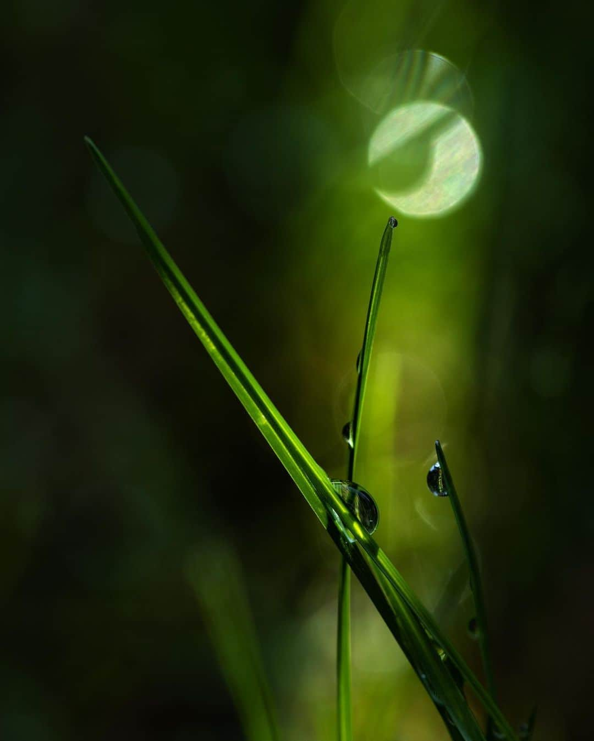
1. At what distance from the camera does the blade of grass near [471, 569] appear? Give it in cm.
7.2 centimeters
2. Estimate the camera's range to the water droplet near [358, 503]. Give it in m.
0.076 meters
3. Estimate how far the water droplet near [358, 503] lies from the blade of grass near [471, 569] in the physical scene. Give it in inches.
0.4 inches
